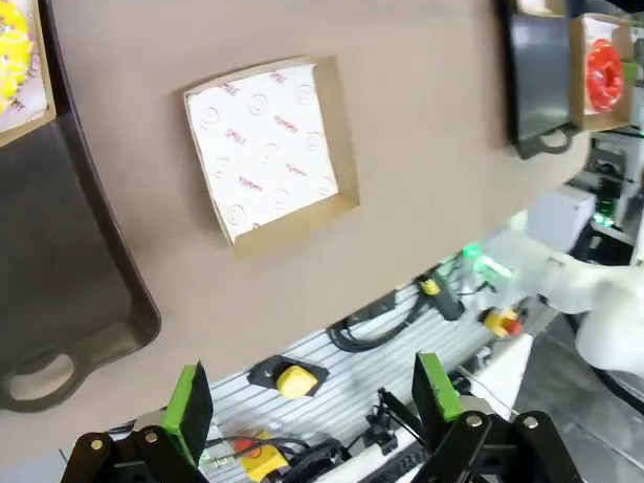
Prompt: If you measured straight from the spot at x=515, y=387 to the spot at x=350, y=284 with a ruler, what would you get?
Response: Just about 1.078 meters.

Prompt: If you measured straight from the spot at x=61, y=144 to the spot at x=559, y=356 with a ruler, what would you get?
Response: Just about 4.230 meters.

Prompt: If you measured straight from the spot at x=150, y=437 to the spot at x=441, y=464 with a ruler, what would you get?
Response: Just about 0.077 meters.

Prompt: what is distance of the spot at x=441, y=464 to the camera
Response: It's roughly 0.077 meters from the lens.

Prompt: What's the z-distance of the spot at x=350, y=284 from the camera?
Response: Around 0.429 meters.

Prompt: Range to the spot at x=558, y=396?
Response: Close to 3.014 meters.

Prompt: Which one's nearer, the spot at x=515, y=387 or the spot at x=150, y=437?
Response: The spot at x=150, y=437 sits closer.

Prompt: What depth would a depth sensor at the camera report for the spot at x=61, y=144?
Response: Maybe 0.227 meters.

